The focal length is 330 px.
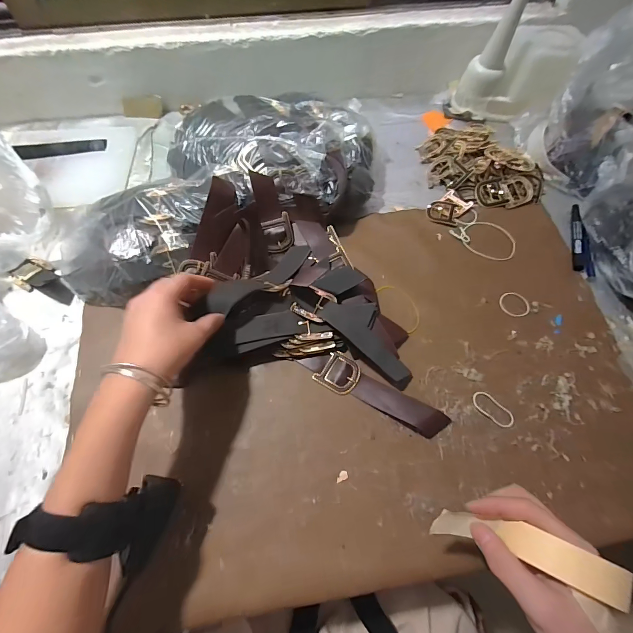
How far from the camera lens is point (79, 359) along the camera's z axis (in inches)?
16.65

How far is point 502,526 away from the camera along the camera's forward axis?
26.3 centimetres

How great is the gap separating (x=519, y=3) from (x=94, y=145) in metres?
0.73

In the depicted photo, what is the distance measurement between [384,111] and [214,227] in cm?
46.4

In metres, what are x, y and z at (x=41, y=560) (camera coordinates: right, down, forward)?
(-0.183, 0.162, 0.220)

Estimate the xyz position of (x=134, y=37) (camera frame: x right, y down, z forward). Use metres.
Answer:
(-0.311, -0.476, 0.565)

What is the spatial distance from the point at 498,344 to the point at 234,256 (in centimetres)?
37.2

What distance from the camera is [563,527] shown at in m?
0.25

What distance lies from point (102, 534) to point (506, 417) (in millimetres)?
415

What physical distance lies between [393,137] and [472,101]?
0.18 meters

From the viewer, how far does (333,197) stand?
46.9 cm

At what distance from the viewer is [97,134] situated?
1.908 feet

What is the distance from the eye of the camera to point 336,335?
415mm

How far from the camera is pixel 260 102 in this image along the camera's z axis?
49.9 cm

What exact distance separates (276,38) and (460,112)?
37.5 cm

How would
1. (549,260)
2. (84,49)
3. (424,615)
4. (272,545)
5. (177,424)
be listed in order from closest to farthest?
(272,545) < (177,424) < (424,615) < (549,260) < (84,49)

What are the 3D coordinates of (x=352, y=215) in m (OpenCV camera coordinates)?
(0.056, -0.159, 0.522)

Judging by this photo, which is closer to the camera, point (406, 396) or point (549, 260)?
point (406, 396)

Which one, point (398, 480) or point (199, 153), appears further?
point (199, 153)

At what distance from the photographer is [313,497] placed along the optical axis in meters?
0.36

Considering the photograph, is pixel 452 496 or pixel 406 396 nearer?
pixel 452 496

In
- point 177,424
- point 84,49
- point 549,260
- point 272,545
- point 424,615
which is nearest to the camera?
point 272,545

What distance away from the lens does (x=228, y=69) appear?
0.61 metres
